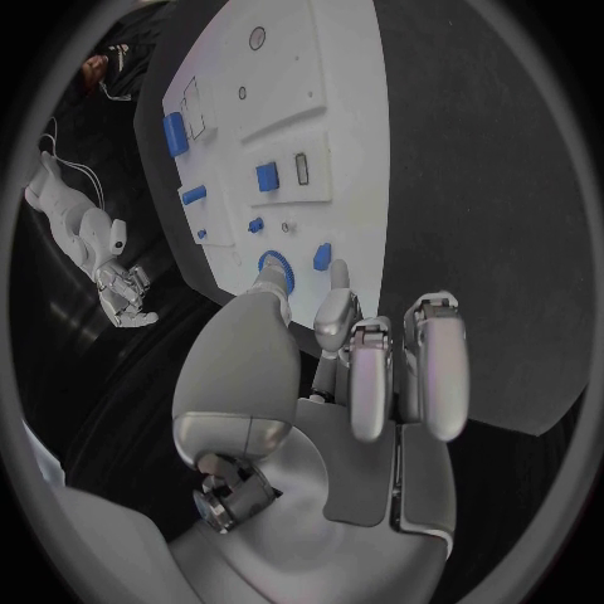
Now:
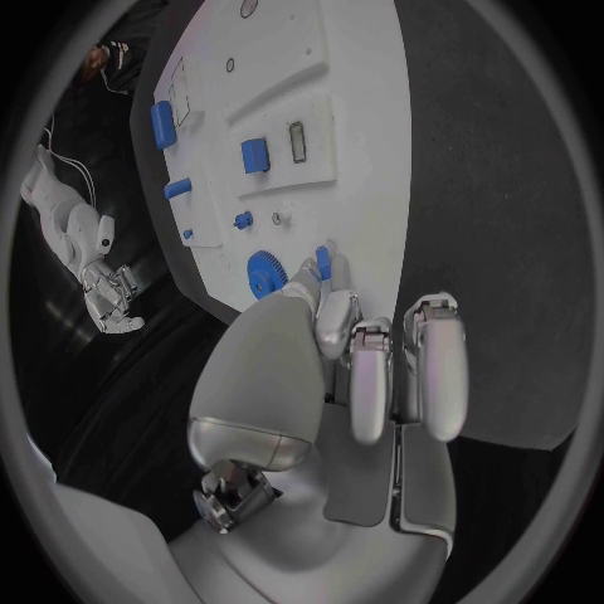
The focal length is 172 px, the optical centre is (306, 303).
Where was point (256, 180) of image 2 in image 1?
[267, 195]
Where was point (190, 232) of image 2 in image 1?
[204, 232]
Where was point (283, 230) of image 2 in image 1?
[290, 236]
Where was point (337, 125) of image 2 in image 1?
[333, 156]
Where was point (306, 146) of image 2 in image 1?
[308, 172]
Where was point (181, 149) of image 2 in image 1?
[194, 157]
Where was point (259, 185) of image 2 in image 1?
[270, 199]
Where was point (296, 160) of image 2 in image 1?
[300, 182]
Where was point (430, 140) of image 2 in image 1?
[405, 169]
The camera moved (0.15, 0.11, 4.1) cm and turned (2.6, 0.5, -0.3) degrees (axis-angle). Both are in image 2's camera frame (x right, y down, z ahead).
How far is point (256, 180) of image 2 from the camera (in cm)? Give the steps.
In image 1: (267, 195)
Lens distortion: too large to triangulate
Depth ≈ 14.1 cm
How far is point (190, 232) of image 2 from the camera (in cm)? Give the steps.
In image 1: (204, 232)
Lens distortion: too large to triangulate
Depth ≈ 24.0 cm
